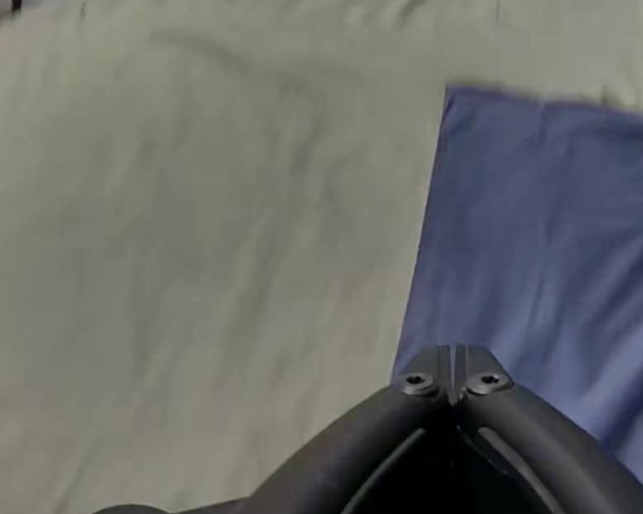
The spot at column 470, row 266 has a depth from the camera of 0.311 m.
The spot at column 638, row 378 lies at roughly 0.241 m from the camera.
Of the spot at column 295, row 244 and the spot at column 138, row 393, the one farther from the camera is the spot at column 295, row 244.
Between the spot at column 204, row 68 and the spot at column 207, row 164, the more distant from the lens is the spot at column 204, row 68.
